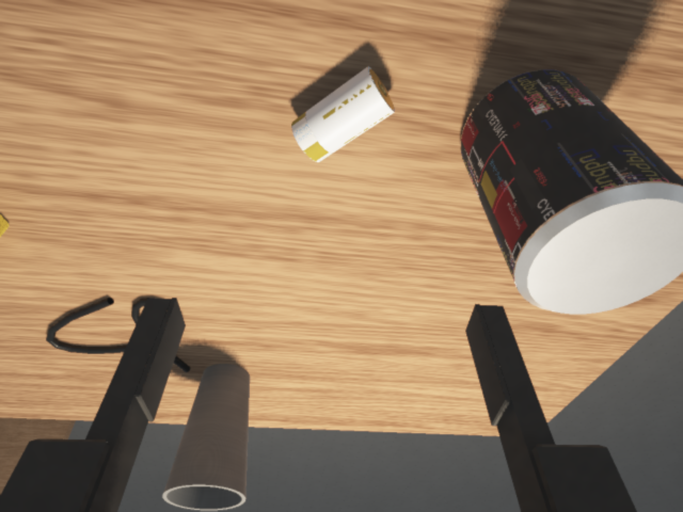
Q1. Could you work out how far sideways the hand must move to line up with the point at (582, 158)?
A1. Around 0.099 meters to the right.

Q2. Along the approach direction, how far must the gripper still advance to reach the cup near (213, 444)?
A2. It's 0.069 meters.

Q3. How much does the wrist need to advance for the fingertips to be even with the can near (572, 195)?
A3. About 0.041 meters.

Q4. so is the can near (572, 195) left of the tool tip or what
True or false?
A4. false

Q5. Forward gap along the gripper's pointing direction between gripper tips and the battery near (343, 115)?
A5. Estimated 0.116 meters.

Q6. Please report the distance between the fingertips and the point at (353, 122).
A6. approx 0.117 meters

